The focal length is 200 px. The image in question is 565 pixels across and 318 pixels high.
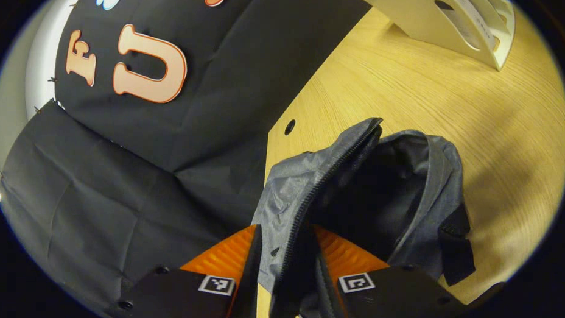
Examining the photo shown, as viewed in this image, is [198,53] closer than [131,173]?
Yes

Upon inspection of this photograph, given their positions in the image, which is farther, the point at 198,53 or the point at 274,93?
the point at 274,93

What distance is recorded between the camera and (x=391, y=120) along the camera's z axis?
0.891 ft

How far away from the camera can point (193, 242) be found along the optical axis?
0.699 meters

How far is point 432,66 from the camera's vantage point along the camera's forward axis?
21.1 centimetres

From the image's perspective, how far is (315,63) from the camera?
1.958ft

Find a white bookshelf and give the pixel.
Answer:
[438,13]

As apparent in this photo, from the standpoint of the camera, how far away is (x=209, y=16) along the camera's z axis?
411mm

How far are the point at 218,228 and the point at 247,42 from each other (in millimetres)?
876

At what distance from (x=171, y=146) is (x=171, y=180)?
0.684ft

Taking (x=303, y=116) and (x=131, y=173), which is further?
(x=131, y=173)

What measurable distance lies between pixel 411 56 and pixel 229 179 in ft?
3.029

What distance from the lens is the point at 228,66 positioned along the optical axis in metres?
0.573

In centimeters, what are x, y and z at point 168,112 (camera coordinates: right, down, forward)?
(-46.7, -20.9, 68.1)

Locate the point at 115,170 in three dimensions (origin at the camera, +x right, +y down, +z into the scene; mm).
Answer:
(-807, 86, 691)

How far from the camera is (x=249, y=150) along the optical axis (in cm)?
87.1

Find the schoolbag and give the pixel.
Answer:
[365, 189]

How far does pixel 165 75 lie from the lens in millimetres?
550

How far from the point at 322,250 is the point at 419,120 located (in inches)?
9.56

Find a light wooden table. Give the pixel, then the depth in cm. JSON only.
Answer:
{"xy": [438, 104], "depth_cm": 19.8}
